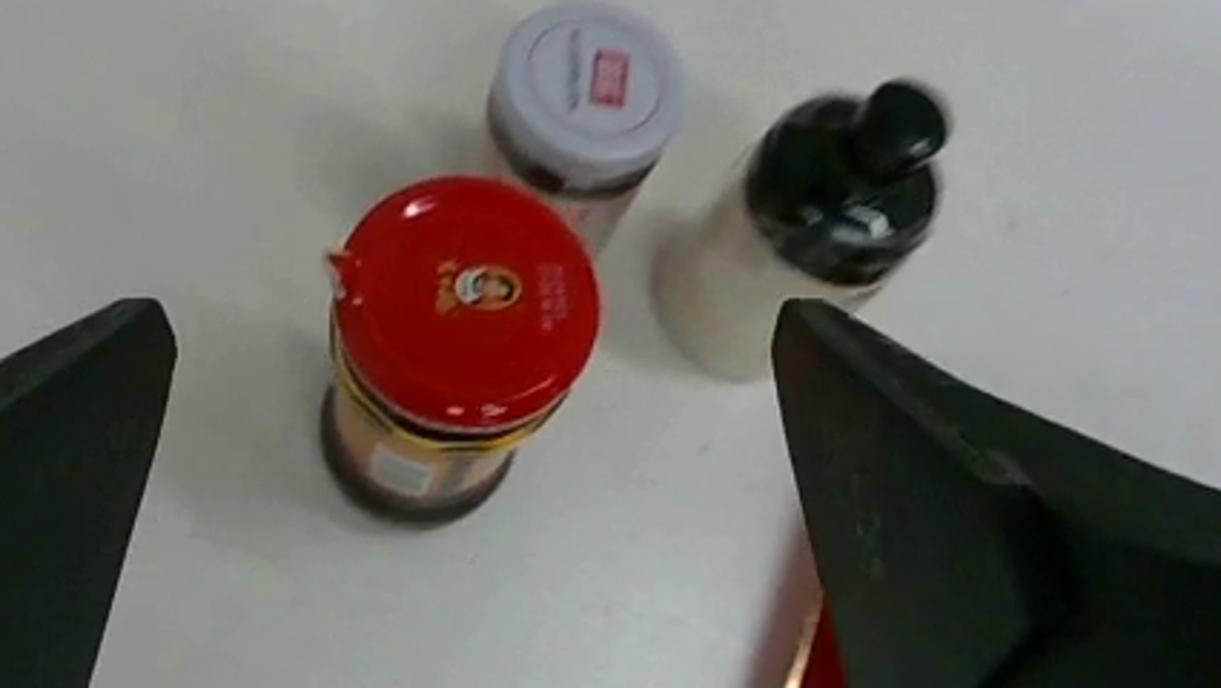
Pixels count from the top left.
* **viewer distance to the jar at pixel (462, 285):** 0.268 meters
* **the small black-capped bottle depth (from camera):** 0.331 meters
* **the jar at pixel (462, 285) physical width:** 0.061 meters
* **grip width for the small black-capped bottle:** 0.056 meters
